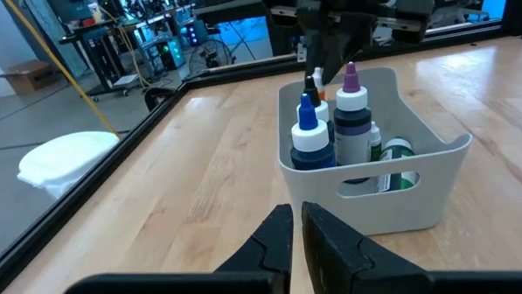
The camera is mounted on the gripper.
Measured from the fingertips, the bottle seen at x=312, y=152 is 11 cm away.
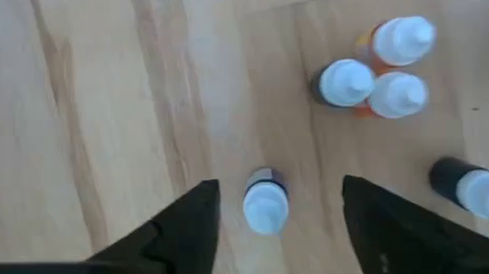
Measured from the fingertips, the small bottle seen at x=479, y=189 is 8 cm away.
